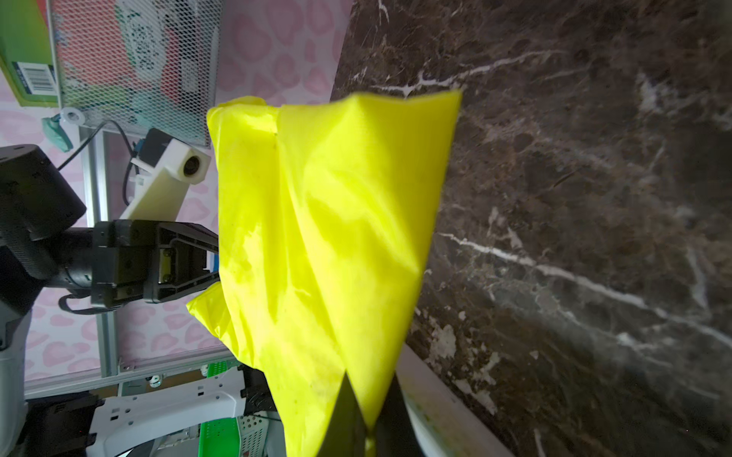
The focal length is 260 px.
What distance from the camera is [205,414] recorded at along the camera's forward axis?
0.414 metres

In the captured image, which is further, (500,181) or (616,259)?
(500,181)

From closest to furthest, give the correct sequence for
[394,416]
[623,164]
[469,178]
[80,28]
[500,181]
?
[394,416] < [623,164] < [500,181] < [469,178] < [80,28]

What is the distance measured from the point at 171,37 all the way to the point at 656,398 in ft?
2.061

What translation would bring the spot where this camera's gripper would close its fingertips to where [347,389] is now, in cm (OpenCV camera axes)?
(-0.5, -0.6, -1.9)

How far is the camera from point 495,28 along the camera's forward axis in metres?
0.263

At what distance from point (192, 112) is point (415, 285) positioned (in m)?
0.493

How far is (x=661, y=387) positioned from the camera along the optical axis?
0.162m

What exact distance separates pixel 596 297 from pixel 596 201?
6.7 centimetres

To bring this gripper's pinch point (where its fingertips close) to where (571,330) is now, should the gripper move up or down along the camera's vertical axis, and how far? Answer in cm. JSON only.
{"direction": "down", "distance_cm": 2.4}

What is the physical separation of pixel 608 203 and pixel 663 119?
0.056 metres

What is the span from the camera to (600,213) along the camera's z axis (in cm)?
19.0

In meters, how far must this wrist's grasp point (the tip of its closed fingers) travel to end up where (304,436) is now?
0.048

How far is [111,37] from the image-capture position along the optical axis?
358 millimetres

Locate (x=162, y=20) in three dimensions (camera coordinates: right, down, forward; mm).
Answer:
(-286, -277, 365)

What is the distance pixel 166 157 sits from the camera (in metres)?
0.225

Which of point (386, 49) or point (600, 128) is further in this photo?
point (386, 49)

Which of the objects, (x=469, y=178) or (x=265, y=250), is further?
(x=469, y=178)

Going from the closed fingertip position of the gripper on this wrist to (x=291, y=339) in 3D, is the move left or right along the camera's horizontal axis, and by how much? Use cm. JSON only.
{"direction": "left", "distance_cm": 3.2}

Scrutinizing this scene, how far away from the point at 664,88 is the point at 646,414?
0.199m

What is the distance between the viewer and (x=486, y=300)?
0.258m

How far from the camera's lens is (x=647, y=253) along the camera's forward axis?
0.169 metres

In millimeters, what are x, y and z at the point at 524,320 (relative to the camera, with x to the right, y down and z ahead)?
(145, 76, 228)

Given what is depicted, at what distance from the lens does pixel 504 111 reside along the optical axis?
25.1cm

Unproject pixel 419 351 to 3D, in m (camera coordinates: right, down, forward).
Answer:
(0.073, 0.145, 0.326)

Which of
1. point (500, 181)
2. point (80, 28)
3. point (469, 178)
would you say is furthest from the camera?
point (80, 28)

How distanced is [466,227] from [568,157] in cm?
10.4
